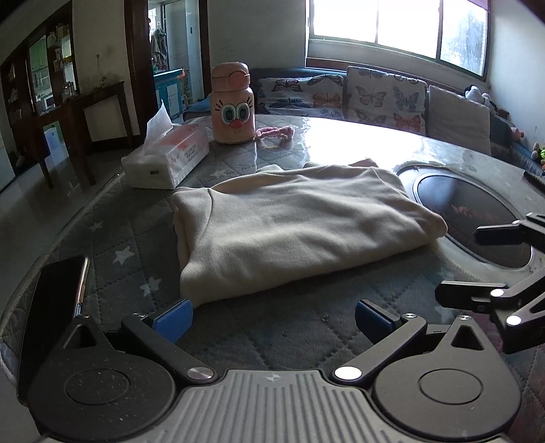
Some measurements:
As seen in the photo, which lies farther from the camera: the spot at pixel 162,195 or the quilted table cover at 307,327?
The spot at pixel 162,195.
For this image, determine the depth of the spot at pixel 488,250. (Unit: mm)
239 mm.
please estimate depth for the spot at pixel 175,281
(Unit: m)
0.211 m.
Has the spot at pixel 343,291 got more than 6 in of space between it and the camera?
Yep.
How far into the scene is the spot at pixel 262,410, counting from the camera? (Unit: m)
0.048 m.
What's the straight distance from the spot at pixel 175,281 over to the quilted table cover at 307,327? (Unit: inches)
4.7 in.
